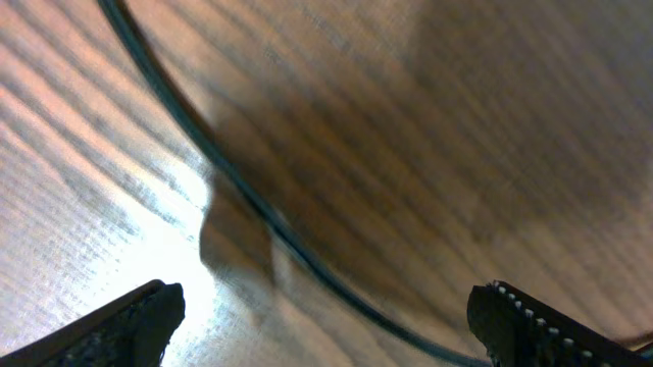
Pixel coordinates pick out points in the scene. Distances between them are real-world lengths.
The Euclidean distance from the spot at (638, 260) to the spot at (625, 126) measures 0.05 m.
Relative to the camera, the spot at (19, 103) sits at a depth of 0.10 m.
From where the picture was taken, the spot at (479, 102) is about 0.11 m away.
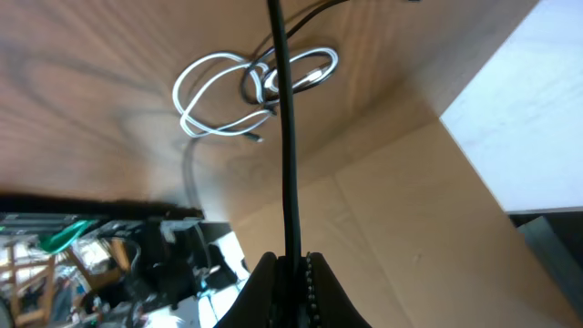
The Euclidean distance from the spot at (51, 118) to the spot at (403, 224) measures 0.93 m.
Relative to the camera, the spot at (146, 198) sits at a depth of 0.48 m.
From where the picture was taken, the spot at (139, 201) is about 0.48 m away.
